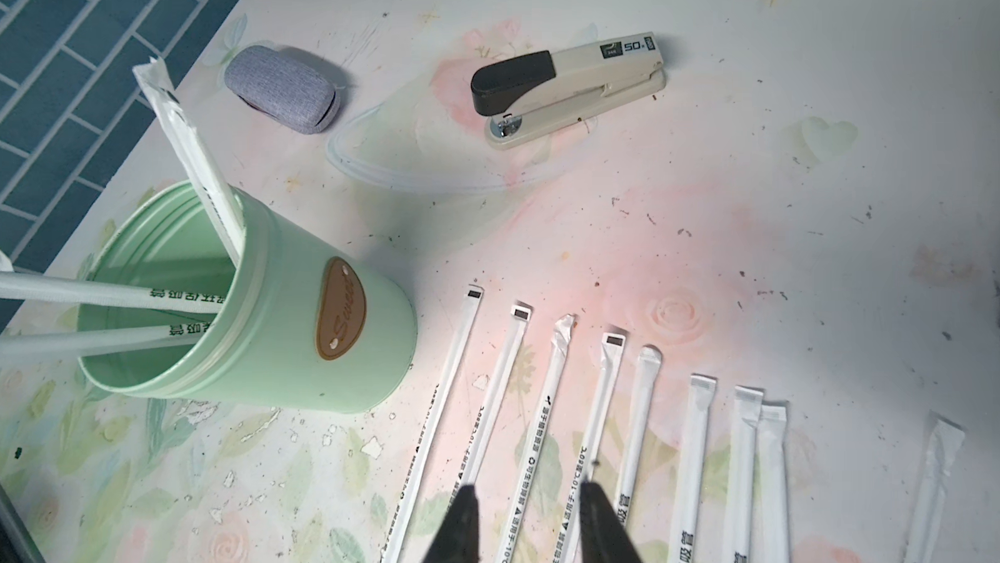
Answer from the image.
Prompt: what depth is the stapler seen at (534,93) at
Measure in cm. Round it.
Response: The camera sees the stapler seen at (534,93) at a depth of 33 centimeters.

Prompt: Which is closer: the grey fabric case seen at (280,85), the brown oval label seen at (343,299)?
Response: Comparing the grey fabric case seen at (280,85) and the brown oval label seen at (343,299), the smaller distance from the camera belongs to the brown oval label.

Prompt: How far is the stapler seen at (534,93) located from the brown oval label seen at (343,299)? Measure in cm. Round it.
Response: The straight-line distance between the stapler seen at (534,93) and the brown oval label seen at (343,299) is 20 centimeters.

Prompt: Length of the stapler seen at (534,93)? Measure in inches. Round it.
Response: The maximum extent of the stapler seen at (534,93) is roughly 6 inches.

